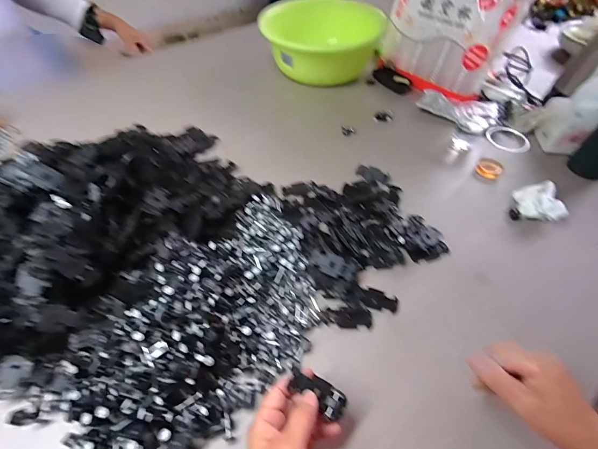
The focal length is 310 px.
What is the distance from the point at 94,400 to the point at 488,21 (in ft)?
2.98

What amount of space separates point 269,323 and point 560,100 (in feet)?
2.35

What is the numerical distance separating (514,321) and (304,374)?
0.28 metres

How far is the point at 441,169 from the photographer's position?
25.12 inches

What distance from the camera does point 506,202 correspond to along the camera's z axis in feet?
1.78

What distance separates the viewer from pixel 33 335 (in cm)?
34.7

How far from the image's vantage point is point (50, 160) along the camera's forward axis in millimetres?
438

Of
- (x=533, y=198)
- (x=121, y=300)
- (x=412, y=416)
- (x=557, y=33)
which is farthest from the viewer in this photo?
(x=557, y=33)

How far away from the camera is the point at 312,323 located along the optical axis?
0.40 m

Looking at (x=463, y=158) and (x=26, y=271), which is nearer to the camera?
(x=26, y=271)

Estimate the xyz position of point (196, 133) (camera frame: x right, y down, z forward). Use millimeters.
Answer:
(-220, -194, 655)

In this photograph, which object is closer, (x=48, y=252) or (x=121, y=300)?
(x=48, y=252)

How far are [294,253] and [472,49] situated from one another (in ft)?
2.02

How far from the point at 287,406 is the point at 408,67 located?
84.2 cm

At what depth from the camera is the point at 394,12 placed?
0.76 meters

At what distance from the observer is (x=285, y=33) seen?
85.6cm

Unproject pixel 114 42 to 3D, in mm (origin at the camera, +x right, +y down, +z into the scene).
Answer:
(-598, -589, 992)

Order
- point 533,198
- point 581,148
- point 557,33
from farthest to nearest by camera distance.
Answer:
point 557,33
point 581,148
point 533,198

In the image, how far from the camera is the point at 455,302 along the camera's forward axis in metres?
0.42

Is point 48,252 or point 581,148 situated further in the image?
point 581,148

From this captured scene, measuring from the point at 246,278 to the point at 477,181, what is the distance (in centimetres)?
47.7

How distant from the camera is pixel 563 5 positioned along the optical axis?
3.757 feet

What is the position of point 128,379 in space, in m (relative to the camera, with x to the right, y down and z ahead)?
(-0.176, 0.159, 0.315)
